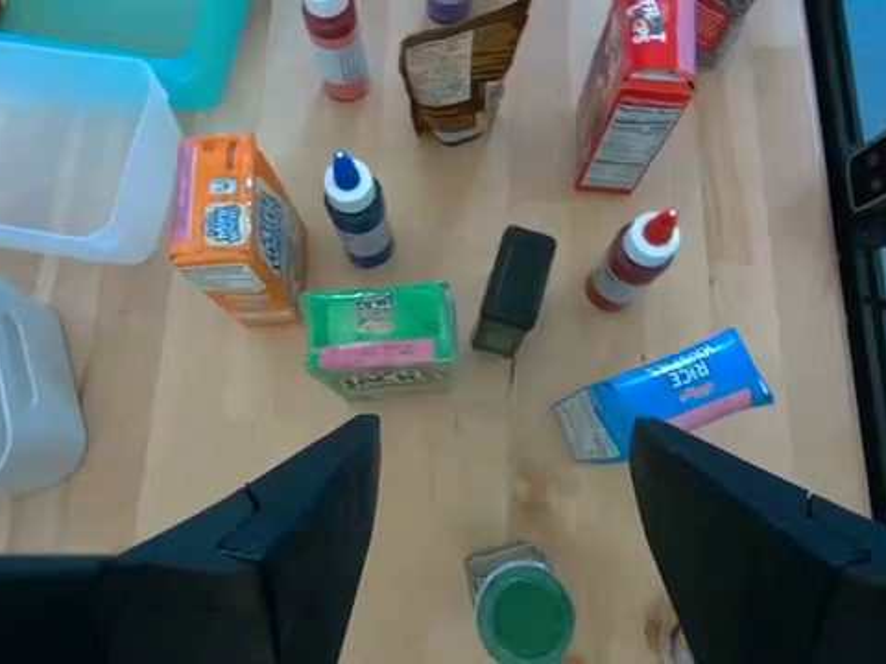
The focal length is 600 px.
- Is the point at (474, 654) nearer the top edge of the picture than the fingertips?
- No.
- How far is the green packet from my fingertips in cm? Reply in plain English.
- Approximately 17.4 cm.
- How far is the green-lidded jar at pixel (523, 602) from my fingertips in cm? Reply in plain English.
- Approximately 18.9 cm.
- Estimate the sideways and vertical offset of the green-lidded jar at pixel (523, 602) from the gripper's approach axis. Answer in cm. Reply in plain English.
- Move the gripper 2.3 cm to the right and 14.8 cm down.
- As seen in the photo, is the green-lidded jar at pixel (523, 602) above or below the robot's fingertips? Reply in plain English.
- In the photo, the green-lidded jar at pixel (523, 602) is below the robot's fingertips.
